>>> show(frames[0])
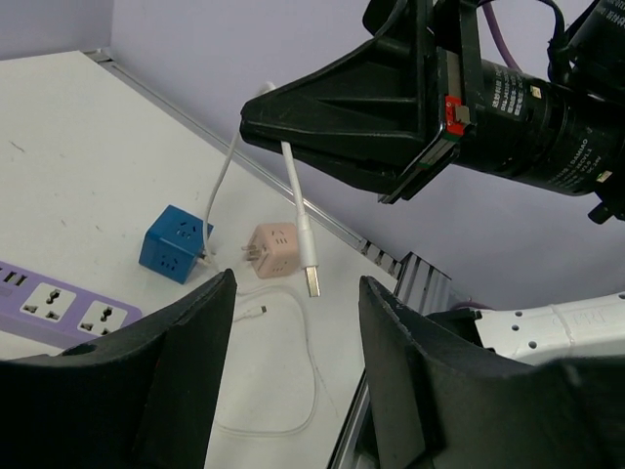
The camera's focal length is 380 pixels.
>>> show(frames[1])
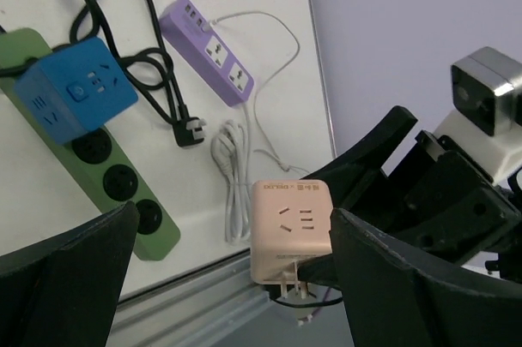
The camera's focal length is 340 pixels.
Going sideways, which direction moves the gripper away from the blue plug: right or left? right
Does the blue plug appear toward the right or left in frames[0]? left
